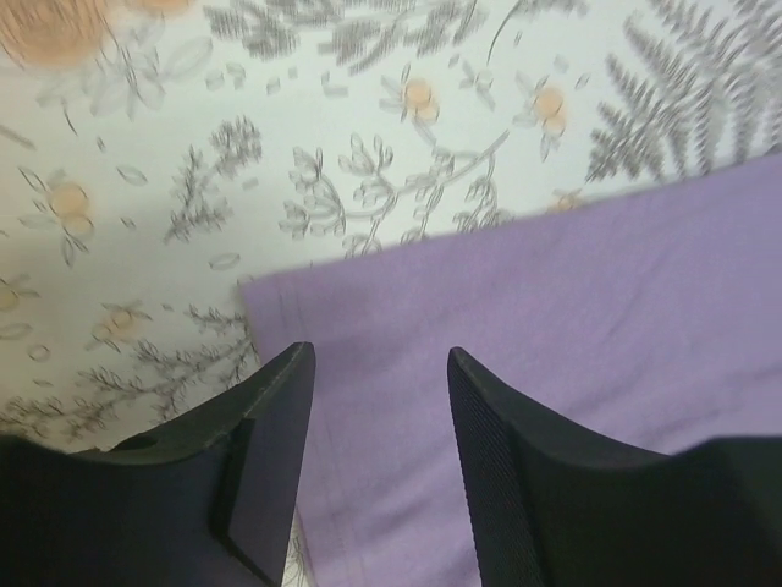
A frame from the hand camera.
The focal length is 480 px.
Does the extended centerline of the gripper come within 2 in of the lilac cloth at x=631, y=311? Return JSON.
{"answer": false}
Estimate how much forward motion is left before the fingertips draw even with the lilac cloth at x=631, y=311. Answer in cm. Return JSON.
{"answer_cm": 5.6}
